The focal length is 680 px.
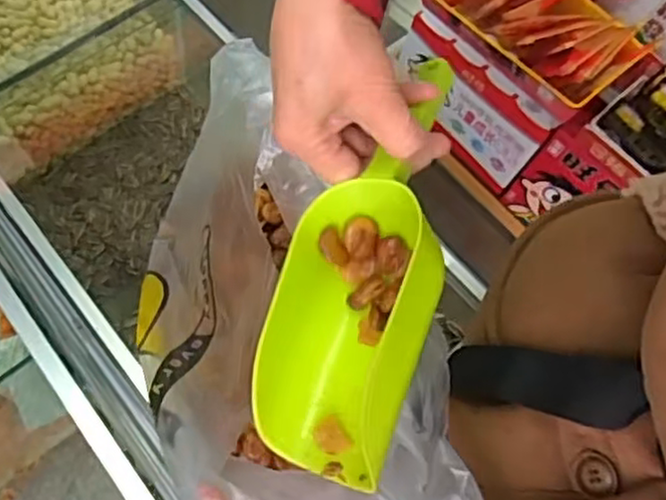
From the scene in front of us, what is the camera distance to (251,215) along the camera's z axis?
0.424 meters

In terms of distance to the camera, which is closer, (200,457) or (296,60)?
(296,60)

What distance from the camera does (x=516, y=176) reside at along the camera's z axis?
4.271ft

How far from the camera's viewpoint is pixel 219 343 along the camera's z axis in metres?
0.427

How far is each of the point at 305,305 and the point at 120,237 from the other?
452 millimetres

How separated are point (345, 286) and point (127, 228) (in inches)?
18.05

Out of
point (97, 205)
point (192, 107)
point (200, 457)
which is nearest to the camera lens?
point (200, 457)

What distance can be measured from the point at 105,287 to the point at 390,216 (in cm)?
48.4

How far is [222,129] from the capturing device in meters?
0.456

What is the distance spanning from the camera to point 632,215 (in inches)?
15.81

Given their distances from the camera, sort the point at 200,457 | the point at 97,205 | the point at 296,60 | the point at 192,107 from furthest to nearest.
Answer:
the point at 192,107
the point at 97,205
the point at 200,457
the point at 296,60

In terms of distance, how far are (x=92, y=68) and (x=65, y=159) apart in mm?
129

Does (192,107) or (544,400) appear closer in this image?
(544,400)

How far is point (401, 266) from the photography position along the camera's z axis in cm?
37.7

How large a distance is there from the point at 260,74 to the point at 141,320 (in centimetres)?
19.3

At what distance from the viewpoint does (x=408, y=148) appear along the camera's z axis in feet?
1.119

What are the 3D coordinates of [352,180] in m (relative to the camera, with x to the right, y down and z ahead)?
(0.009, -0.038, 0.365)

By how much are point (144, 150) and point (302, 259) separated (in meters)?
0.506

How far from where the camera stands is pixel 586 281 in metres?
0.392

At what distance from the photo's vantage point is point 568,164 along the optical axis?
117.8 centimetres

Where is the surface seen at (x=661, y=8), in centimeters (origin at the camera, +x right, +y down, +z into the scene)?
(41.1, -31.0, 89.4)

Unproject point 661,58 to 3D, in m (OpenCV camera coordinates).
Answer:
(0.412, -0.248, 0.905)

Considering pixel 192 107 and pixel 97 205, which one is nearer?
pixel 97 205
